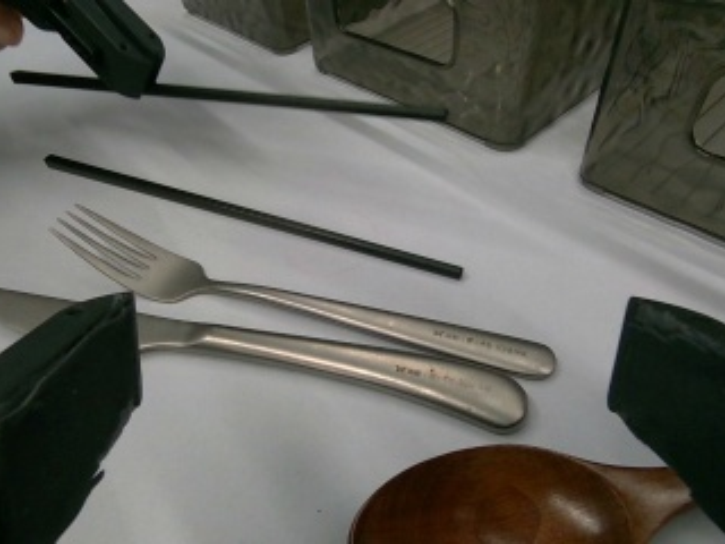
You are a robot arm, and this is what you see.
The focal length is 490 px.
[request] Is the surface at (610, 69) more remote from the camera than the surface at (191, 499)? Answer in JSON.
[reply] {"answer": true}
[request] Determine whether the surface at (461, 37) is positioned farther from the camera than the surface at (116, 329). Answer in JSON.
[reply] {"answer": true}
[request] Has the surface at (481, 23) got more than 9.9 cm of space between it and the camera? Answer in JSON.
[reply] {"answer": true}
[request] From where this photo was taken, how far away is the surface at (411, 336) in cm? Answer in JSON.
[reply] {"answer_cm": 16.6}
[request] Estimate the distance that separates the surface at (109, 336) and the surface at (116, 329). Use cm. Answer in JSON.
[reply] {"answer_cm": 0.2}
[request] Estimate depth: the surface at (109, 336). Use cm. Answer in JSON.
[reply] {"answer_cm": 7.0}
